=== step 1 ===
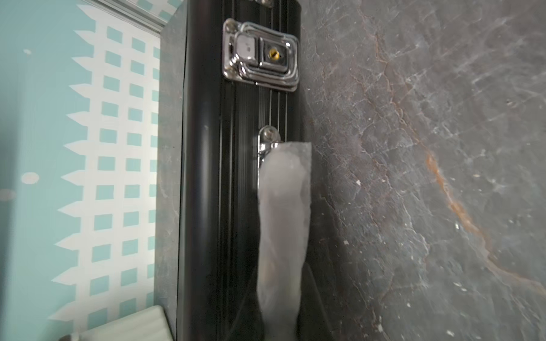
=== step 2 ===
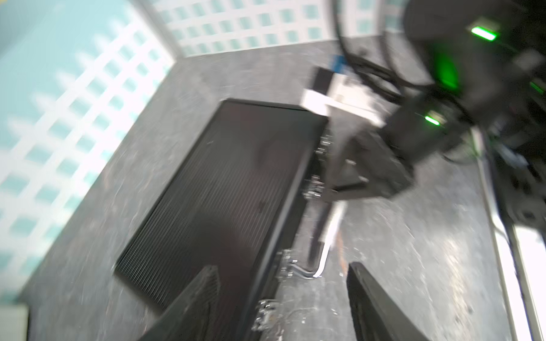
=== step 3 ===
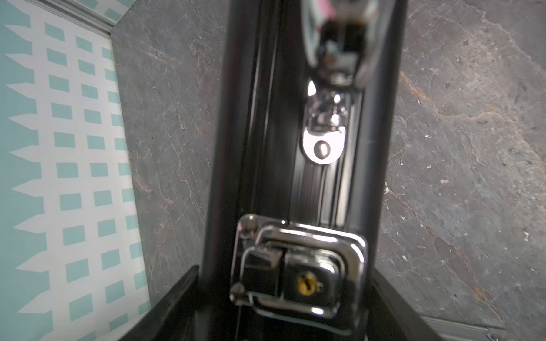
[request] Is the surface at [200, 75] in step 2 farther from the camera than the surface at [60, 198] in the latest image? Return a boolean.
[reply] true
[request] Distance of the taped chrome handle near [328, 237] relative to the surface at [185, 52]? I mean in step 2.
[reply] about 0.687 metres
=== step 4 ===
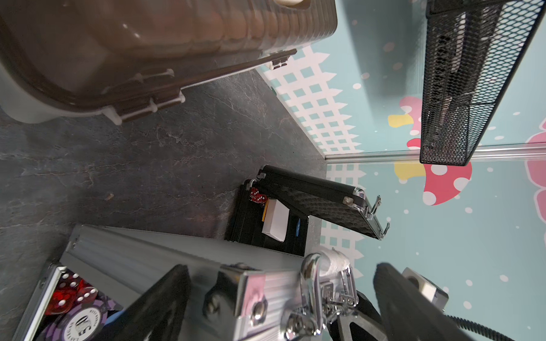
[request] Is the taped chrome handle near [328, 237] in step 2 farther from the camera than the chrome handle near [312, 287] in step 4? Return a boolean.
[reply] true
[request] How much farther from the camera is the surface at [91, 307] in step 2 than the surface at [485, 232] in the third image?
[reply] 0.156 metres
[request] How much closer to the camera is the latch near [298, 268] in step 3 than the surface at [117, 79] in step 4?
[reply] 0.046 metres
